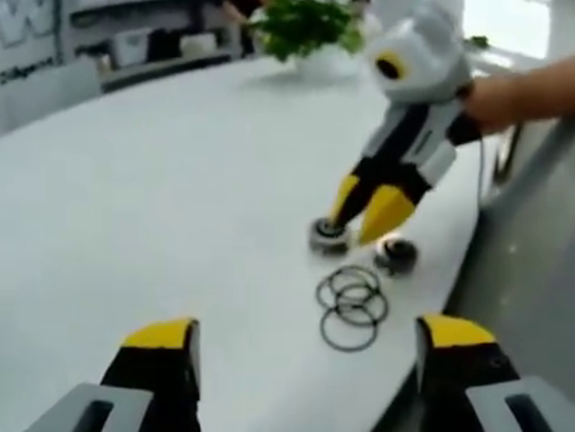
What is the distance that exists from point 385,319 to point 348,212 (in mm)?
95

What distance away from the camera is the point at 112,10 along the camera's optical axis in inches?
68.59

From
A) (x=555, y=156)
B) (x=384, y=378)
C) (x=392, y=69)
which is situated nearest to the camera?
(x=384, y=378)

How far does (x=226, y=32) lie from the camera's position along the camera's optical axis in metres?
2.526

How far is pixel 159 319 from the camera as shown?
9.00 inches

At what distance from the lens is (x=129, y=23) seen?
192.6 cm

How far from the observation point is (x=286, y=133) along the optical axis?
0.539m

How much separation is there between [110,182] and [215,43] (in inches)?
95.78

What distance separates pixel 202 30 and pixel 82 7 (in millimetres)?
1323

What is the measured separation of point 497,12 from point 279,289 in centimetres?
520.4

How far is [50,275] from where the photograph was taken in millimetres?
256

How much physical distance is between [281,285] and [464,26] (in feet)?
17.009

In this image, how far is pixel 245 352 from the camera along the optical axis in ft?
0.682

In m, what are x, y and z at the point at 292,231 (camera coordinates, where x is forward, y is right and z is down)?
(0.321, 0.005, 0.016)

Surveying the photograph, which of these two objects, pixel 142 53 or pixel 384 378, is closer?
pixel 384 378

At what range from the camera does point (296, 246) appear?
301 millimetres

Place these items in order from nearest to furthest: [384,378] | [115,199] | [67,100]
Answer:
1. [384,378]
2. [115,199]
3. [67,100]

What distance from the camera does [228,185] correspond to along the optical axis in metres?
0.398

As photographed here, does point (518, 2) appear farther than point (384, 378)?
Yes

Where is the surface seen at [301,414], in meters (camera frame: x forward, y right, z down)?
(0.168, 0.007, 0.130)

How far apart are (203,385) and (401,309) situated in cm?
16.4

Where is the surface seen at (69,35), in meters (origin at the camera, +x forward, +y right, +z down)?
(1.404, -1.530, -1.168)

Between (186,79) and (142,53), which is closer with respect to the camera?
(186,79)
